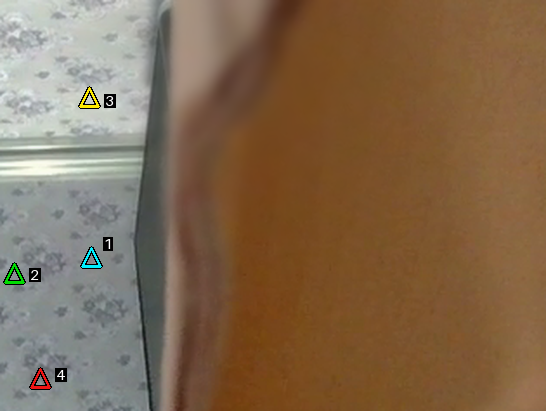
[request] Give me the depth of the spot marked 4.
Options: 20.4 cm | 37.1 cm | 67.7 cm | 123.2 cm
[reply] 67.7 cm
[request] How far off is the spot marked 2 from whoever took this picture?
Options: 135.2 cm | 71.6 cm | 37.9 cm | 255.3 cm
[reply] 71.6 cm
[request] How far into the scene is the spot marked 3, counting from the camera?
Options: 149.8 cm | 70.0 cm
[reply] 70.0 cm
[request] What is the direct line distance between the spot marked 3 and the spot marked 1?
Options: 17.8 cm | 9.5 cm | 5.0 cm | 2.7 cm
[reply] 17.8 cm
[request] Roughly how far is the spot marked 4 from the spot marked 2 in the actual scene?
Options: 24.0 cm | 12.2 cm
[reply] 12.2 cm
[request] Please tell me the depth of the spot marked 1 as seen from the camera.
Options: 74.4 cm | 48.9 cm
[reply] 74.4 cm
